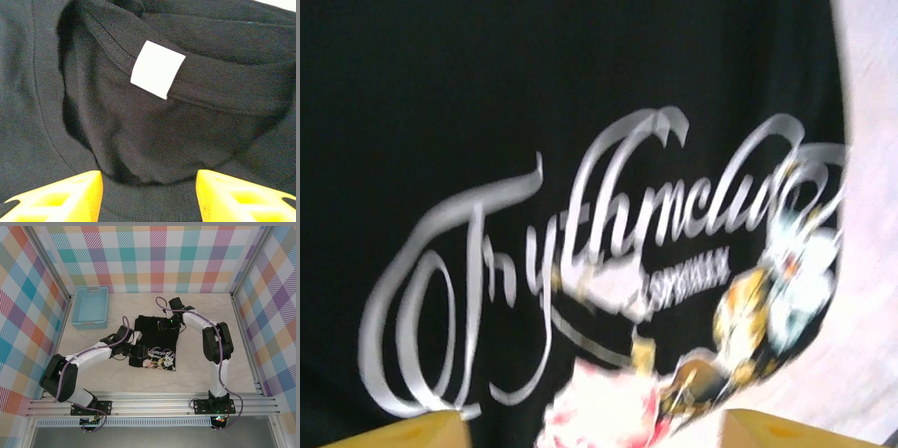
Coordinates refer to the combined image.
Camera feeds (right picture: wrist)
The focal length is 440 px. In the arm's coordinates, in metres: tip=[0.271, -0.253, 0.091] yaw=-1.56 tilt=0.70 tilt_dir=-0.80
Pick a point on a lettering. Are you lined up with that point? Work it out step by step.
Lettering: at (619, 223)
Where the gripper would land if it went straight down: (494, 374)
Error right in the image ≈ 0.046 m
Error up in the image ≈ 0.053 m
Image right, in the arm's axes = (cos(yaw), sin(yaw)) = (cos(-1.56), sin(-1.56)) = (0.011, -1.000)
Image up, in the arm's axes = (-sin(yaw), cos(yaw)) = (1.000, 0.011)
Move = error right × image right + error up × image up = 0.046 × (0.011, -1.000) + 0.053 × (1.000, 0.011) = (0.054, -0.045) m
Goal = tip + move = (0.271, -0.253) + (0.054, -0.045) = (0.325, -0.298) m
Distance to move = √(0.054² + (-0.045)²) = 0.070 m
Lined up (within 0.02 m)? 0.070 ≥ 0.02, so no
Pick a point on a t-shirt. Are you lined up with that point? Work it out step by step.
T-shirt: at (461, 111)
Where the gripper would land if it went straight down: (494, 374)
Error right in the image ≈ -0.012 m
Error up in the image ≈ 0.085 m
Image right, in the arm's axes = (cos(yaw), sin(yaw)) = (cos(-1.56), sin(-1.56)) = (0.011, -1.000)
Image up, in the arm's axes = (-sin(yaw), cos(yaw)) = (1.000, 0.011)
Move = error right × image right + error up × image up = -0.012 × (0.011, -1.000) + 0.085 × (1.000, 0.011) = (0.085, 0.013) m
Goal = tip + move = (0.271, -0.253) + (0.085, 0.013) = (0.356, -0.240) m
Distance to move = √(0.085² + 0.013²) = 0.086 m
Lined up (within 0.02 m)? 0.086 ≥ 0.02, so no
